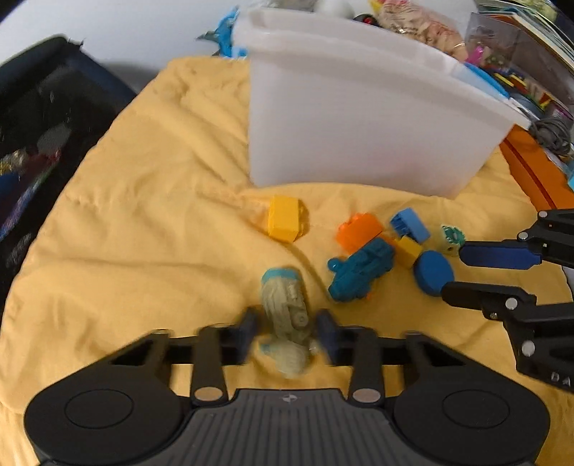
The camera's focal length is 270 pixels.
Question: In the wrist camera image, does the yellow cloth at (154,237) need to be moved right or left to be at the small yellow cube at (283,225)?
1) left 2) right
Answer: 2)

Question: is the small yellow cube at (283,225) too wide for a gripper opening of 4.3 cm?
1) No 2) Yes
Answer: 1)

